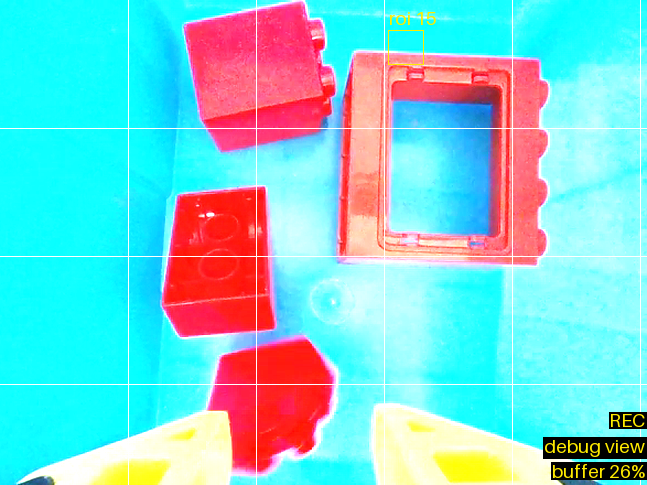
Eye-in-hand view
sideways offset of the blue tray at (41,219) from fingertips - left by 5.2cm
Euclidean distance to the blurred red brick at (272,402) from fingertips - 3.1cm
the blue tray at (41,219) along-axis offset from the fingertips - 1.1cm
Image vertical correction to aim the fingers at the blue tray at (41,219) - up
